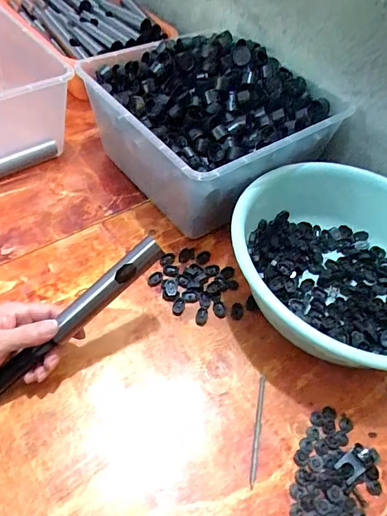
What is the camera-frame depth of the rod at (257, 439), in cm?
42.8
